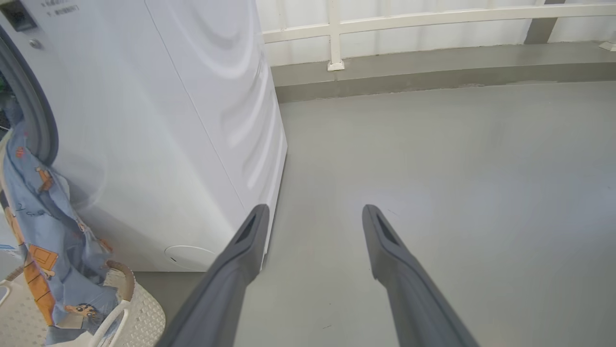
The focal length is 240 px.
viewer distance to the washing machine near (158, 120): 221mm
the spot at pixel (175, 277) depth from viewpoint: 490mm
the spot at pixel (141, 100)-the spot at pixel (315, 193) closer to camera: the spot at pixel (141, 100)
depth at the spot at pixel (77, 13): 161mm
